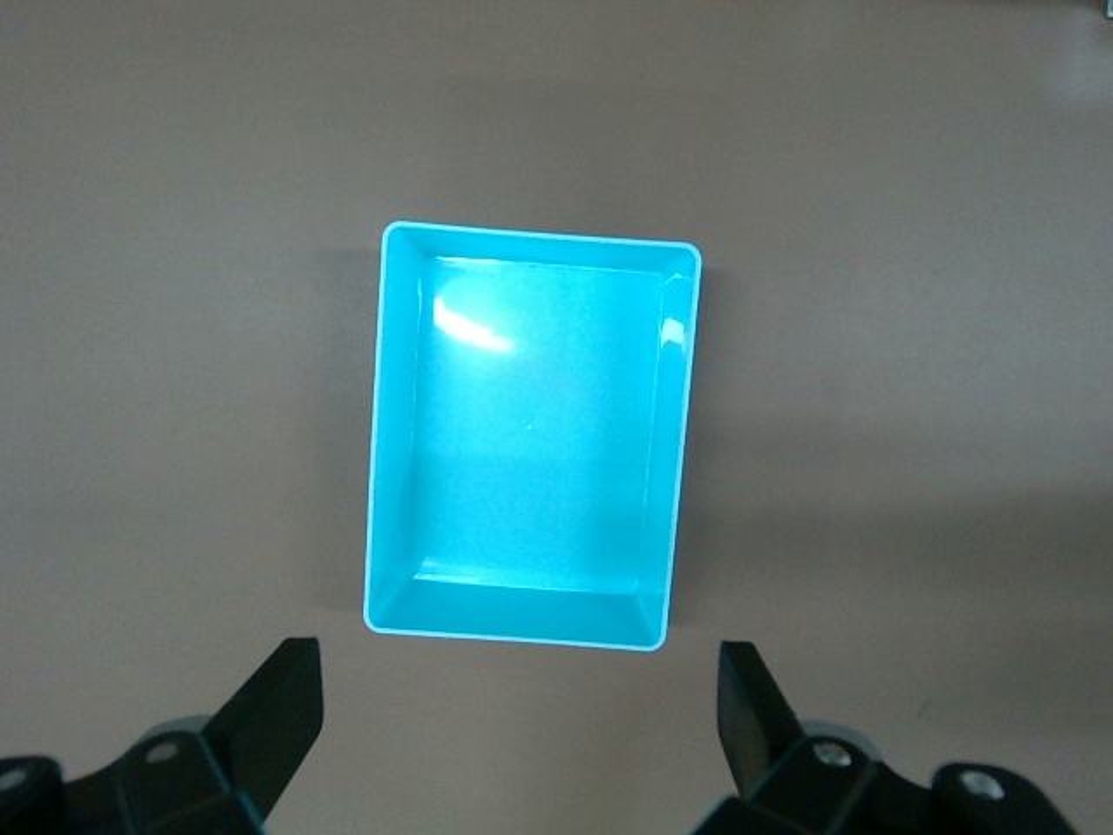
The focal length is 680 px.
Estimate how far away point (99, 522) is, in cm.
61.8
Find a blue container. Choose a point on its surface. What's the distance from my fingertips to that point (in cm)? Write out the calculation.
Where the fingertips would meet: at (519, 679), depth ≈ 16.4 cm
Blue container: at (534, 360), depth ≈ 61.4 cm
Ahead = object depth - fingertip depth = 61.4 - 16.4 = 45.0 cm
Right of the fingertips ≈ -1.4 cm
Down from the fingertips ≈ -12.0 cm
Total distance = sqrt(ahead^2 + right^2 + down^2) = sqrt(45.0^2 + (-1.4)^2 + (-12.0)^2) = 46.6 cm
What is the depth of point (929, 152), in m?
0.601
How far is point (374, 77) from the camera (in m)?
0.588
